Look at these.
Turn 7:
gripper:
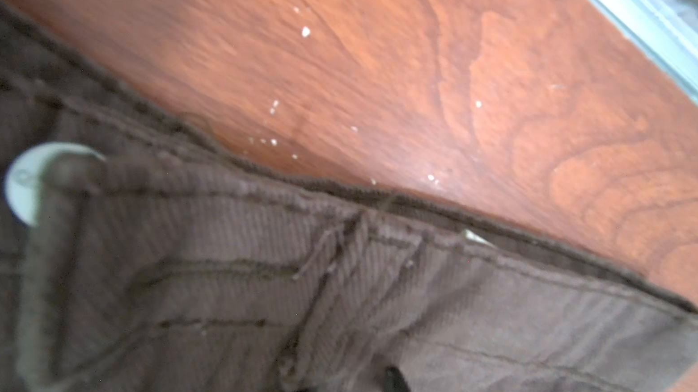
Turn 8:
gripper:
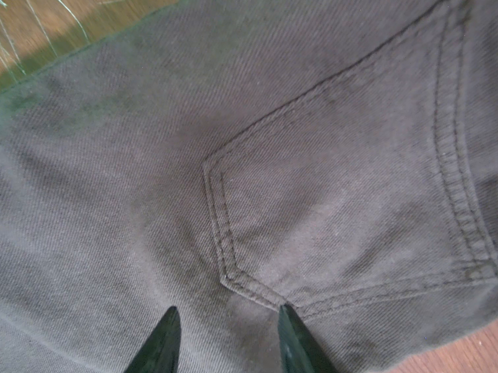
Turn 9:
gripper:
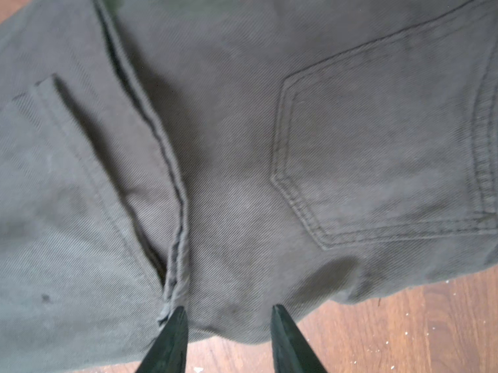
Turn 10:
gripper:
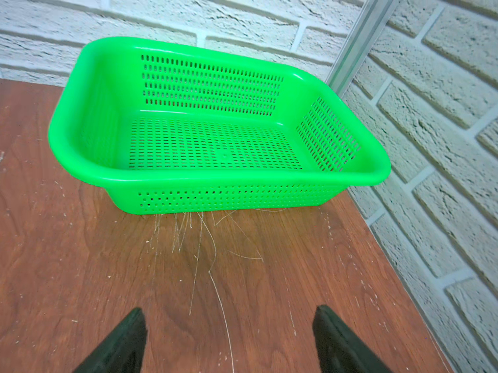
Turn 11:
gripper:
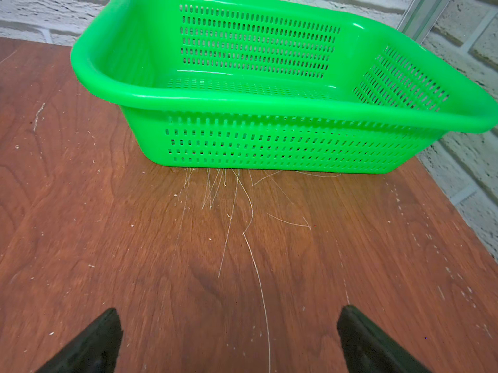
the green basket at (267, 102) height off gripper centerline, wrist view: up 7.3 centimeters
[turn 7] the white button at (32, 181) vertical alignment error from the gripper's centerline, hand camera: up 6.7 centimeters
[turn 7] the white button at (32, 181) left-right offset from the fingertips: left 6.5 centimeters
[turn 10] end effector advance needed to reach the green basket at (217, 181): 12.7 centimeters
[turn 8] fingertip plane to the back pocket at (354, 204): 4.4 centimeters
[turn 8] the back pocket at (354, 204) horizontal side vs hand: right
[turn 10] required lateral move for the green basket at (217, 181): left
